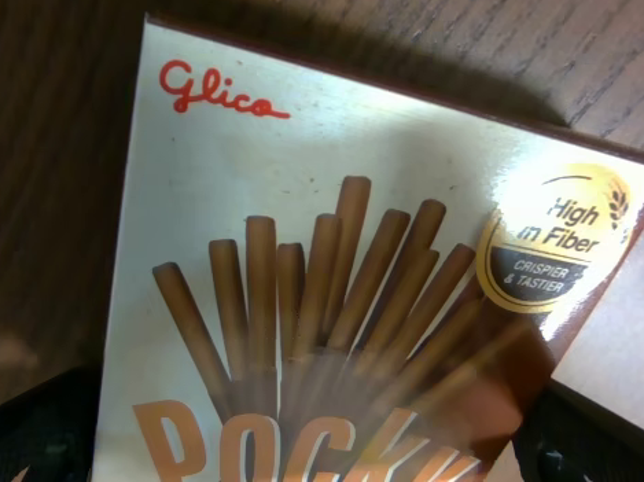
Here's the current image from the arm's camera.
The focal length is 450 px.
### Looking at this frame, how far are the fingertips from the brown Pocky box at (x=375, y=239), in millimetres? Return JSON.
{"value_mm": 43}

